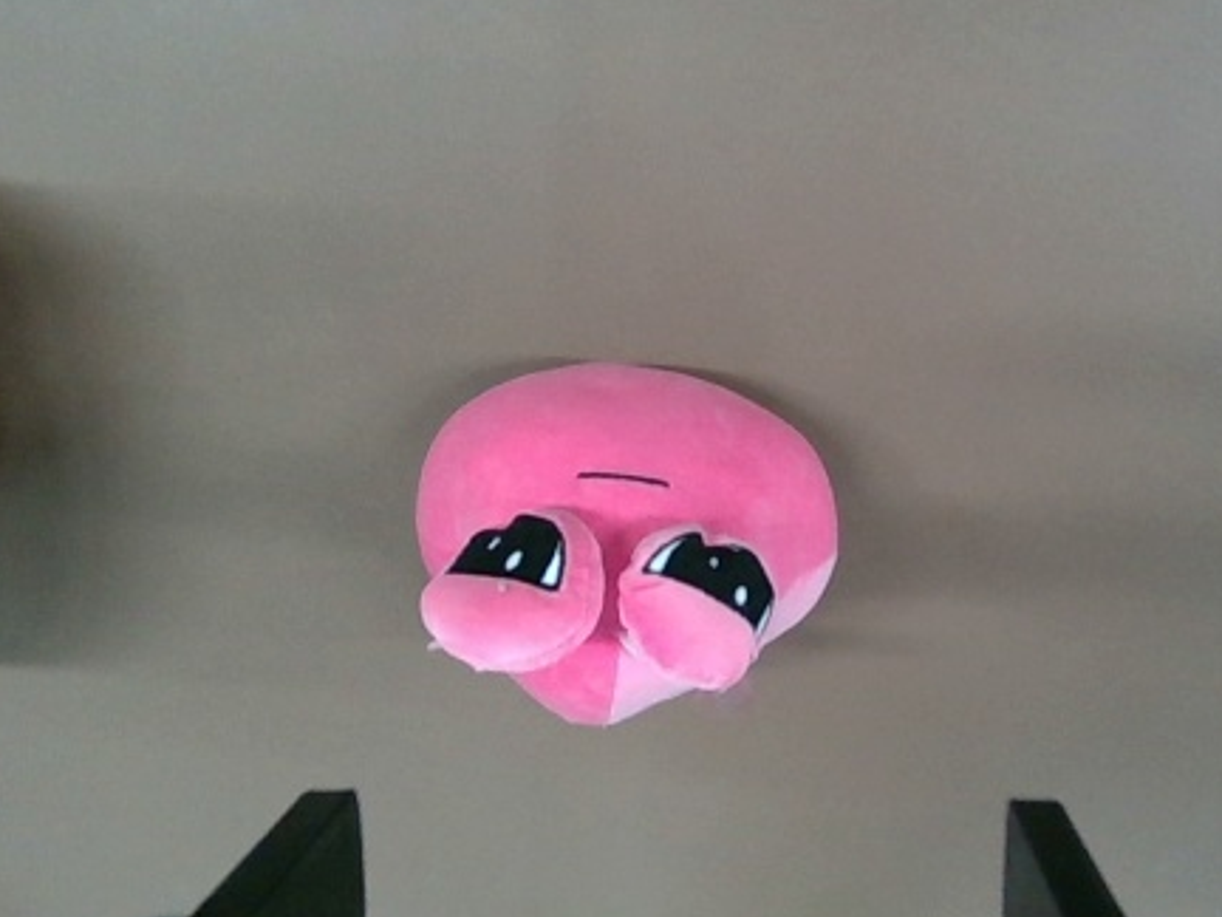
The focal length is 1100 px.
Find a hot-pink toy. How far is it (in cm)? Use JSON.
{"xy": [626, 525], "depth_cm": 40.0}
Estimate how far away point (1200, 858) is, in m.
0.619
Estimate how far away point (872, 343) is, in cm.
53.0
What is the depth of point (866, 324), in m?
0.527
